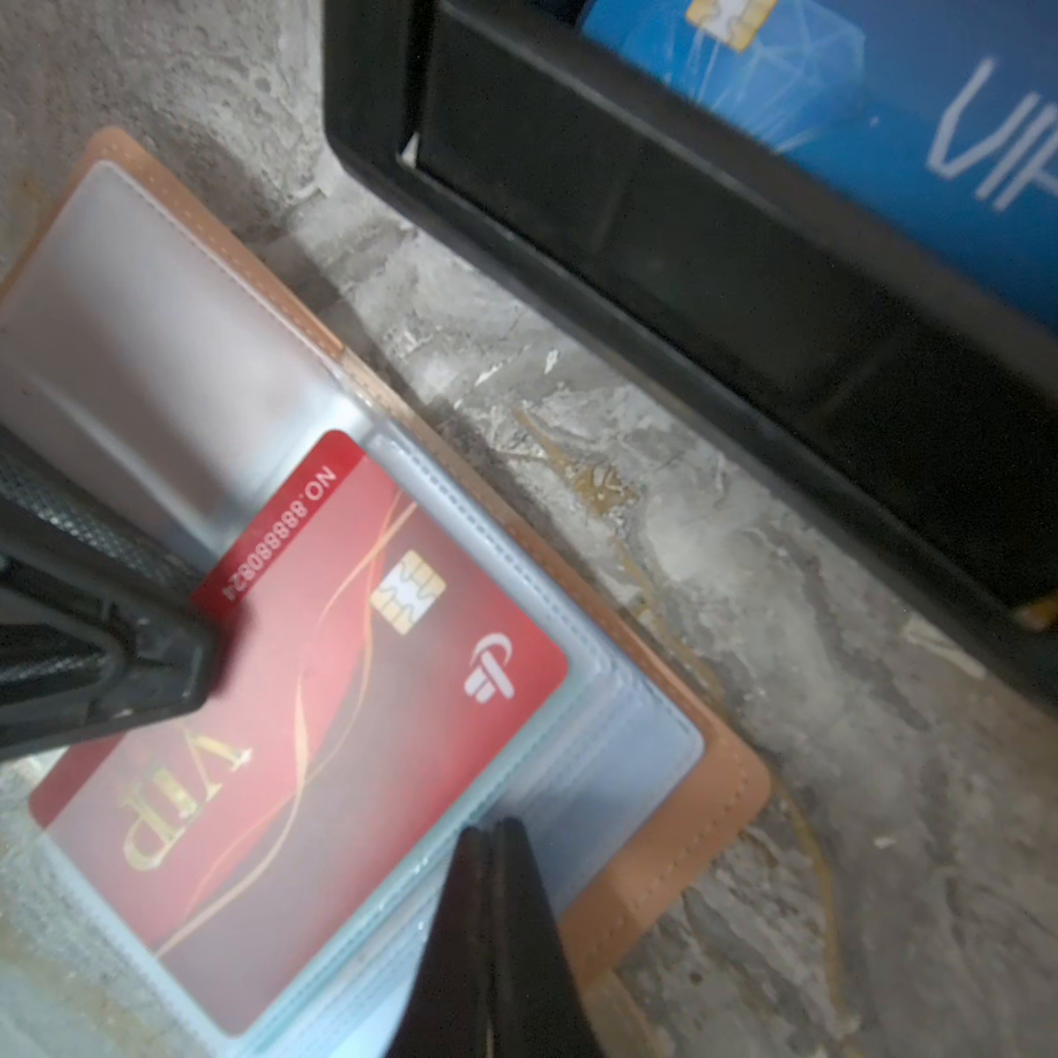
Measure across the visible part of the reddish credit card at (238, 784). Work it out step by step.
Real size ≈ 8.7 cm
Endpoints: (120, 915), (457, 544)
Size in the image = √((457 - 120)² + (915 - 544)²) = 501 px
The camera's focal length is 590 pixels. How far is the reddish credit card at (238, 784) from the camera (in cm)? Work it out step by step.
Depth = focal length · real size / size in the image = 590 · 8.7 / 501 = 10.2 cm
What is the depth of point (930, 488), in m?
0.063
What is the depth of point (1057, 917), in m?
0.087
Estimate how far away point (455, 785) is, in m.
0.096
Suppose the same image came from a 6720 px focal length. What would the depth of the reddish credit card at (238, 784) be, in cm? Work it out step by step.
Depth = focal length · real size / size in the image = 6720 · 8.7 / 501 = 116.7 cm
